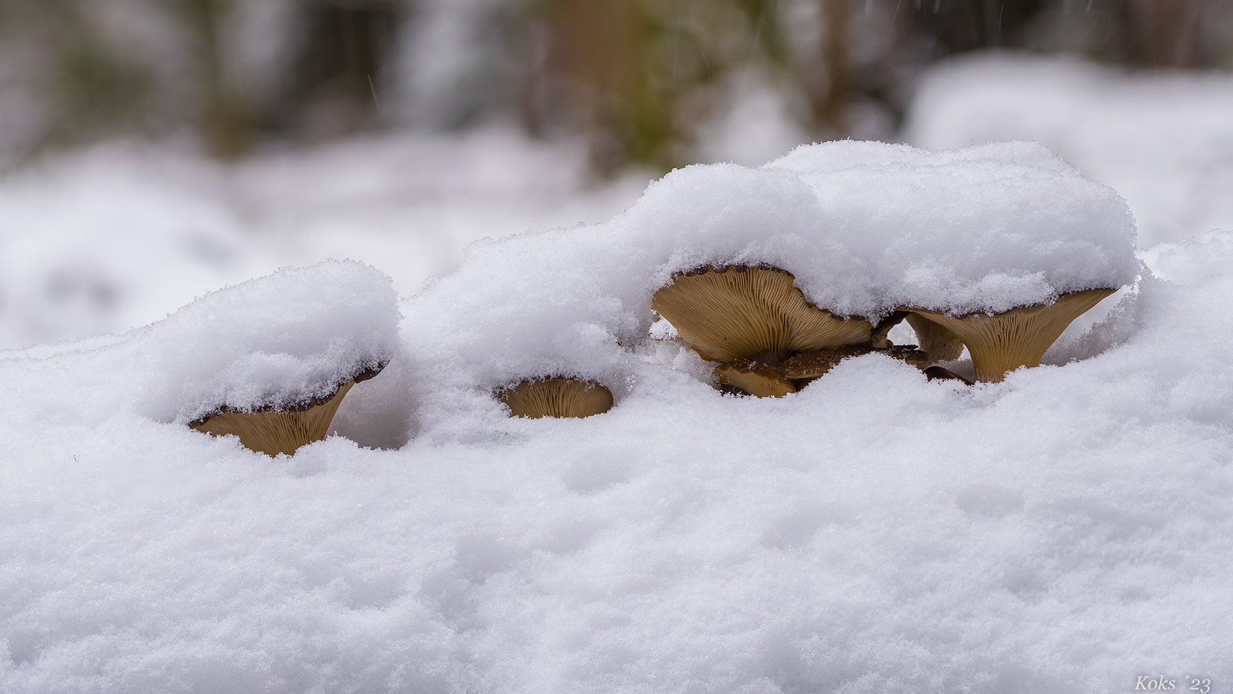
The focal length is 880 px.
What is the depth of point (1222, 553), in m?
0.189
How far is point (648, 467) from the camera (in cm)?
21.3
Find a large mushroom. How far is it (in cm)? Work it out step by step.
Pixel: (752, 322)
Opposite edges: (651, 299), (868, 344)
Size in pixels = sqrt((868 - 651)^2 + (344 - 299)^2) = 222 px
Actual size: about 6.0 cm
Depth = focal length * actual size / size in pixels = 880 * 6.0 / 222 = 23.8 cm
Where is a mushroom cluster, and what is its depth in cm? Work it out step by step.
Pixel: (821, 339)
Opposite edges: (651, 306), (1114, 291)
Size in pixels = sqrt((1114 - 651)^2 + (306 - 291)^2) = 463 px
Actual size: about 12.5 cm
Depth = focal length * actual size / size in pixels = 880 * 12.5 / 463 = 23.8 cm
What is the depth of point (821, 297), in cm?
22.7
